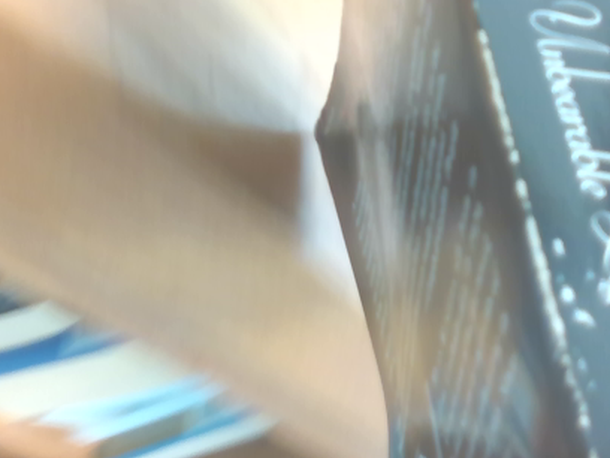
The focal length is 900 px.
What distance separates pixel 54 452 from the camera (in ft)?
1.851

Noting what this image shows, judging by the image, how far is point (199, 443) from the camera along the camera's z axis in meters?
0.545

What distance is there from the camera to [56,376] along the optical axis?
49.1cm

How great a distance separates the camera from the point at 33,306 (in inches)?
17.69

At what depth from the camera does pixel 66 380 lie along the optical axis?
498 millimetres

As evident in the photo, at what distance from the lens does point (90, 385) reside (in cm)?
50.5

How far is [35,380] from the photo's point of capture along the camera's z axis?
0.494m
